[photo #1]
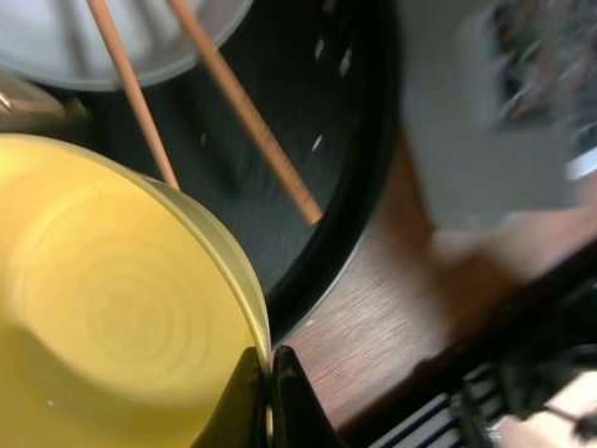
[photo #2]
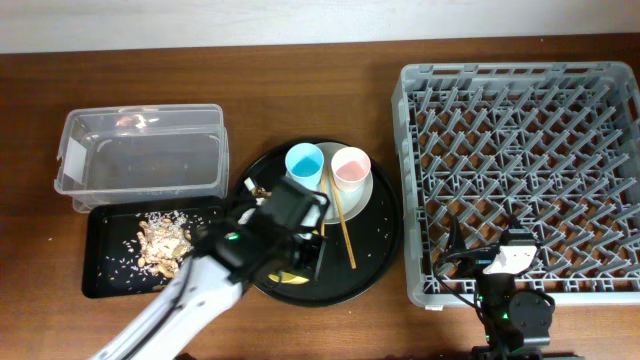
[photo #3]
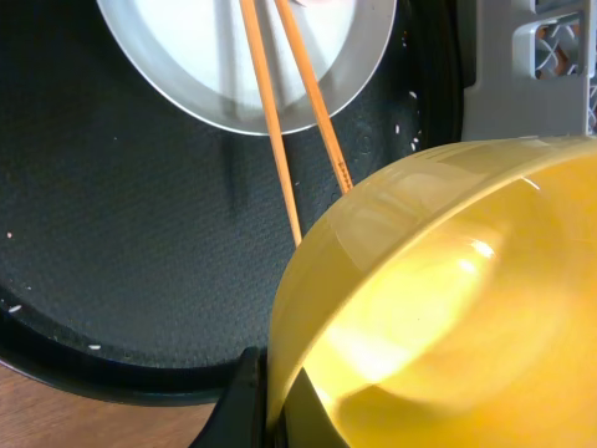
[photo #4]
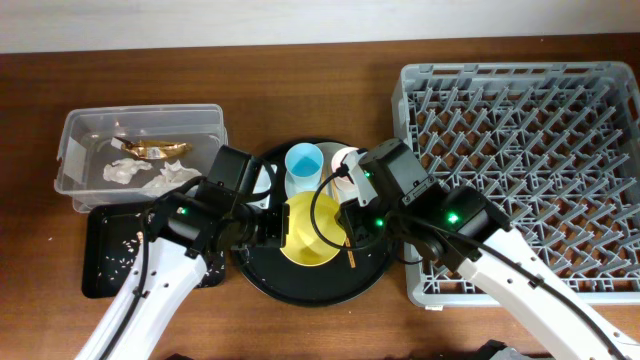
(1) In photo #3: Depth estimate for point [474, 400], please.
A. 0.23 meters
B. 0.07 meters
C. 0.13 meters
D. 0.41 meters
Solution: C.
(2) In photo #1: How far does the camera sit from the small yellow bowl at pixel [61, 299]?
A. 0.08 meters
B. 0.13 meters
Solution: B.
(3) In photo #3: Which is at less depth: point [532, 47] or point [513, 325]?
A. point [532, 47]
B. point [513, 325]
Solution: B.
